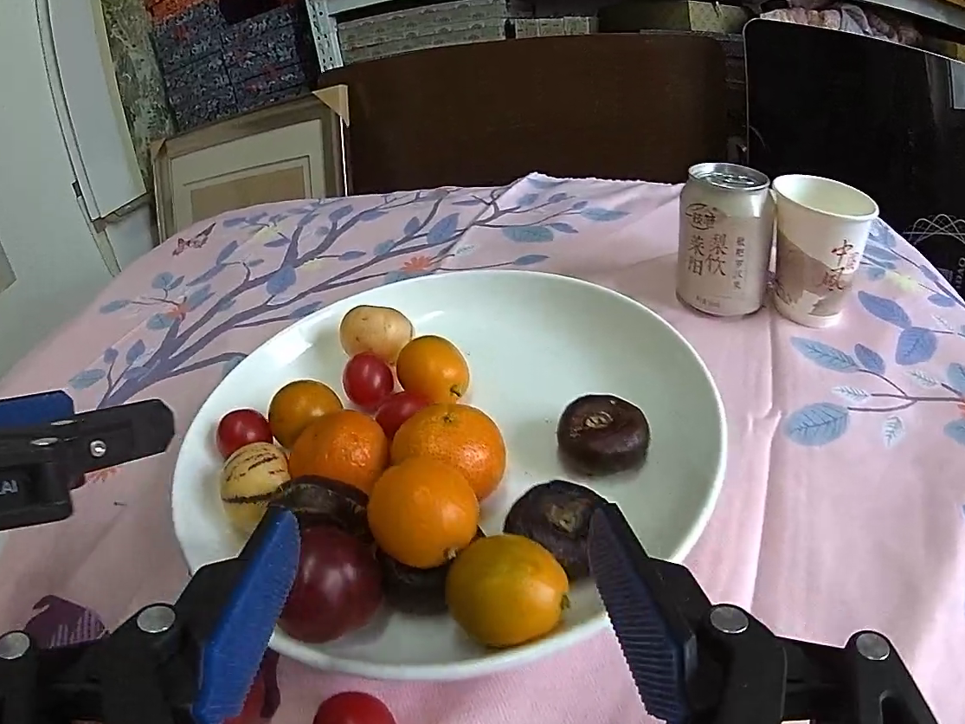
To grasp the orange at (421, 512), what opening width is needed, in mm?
approximately 36 millimetres
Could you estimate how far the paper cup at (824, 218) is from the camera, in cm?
approximately 23.6 centimetres
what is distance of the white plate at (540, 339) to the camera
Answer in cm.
approximately 30.7 centimetres
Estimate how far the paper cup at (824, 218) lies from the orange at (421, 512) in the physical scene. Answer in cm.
approximately 26.8 centimetres
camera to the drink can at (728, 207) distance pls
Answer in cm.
approximately 27.1 centimetres
